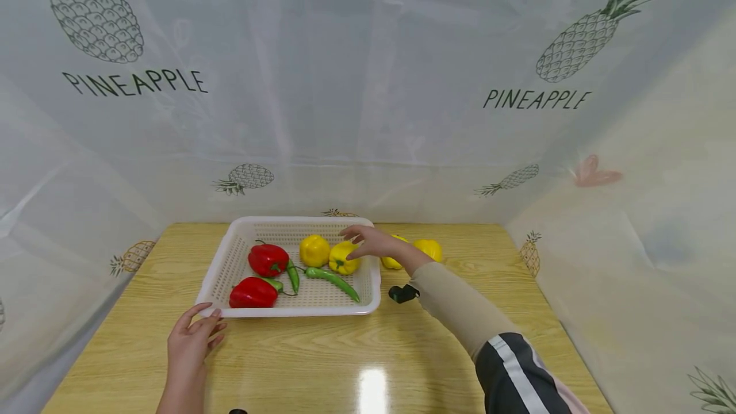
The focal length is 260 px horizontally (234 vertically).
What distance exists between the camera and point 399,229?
2.501 feet

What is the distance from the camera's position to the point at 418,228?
2.548 feet

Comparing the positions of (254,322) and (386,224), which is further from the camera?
(386,224)

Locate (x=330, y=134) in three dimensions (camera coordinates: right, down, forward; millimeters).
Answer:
(-68, -144, 472)

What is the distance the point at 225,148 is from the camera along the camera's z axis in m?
0.50

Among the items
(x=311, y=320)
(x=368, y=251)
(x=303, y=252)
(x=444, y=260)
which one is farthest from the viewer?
(x=444, y=260)

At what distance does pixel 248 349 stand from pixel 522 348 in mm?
485

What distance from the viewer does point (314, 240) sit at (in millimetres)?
629

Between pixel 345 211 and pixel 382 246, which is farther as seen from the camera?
pixel 345 211

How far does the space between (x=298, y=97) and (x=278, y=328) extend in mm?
500

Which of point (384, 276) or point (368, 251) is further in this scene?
point (384, 276)

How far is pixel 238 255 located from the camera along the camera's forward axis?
2.028 feet

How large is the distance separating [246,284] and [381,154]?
0.41 m

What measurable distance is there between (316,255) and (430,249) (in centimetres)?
27.8

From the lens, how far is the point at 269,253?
605 mm

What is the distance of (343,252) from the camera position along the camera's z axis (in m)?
0.62

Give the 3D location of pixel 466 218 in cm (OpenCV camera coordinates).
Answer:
(29.7, 3.8, 78.5)

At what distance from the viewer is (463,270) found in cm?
68.1

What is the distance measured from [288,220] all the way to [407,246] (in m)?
0.34

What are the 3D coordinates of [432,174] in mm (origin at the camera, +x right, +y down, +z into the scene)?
(142, -79, 574)

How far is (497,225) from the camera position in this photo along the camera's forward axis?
0.82m

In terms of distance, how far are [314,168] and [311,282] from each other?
0.30 metres

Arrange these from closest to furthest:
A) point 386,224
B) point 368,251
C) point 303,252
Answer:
point 368,251 < point 303,252 < point 386,224
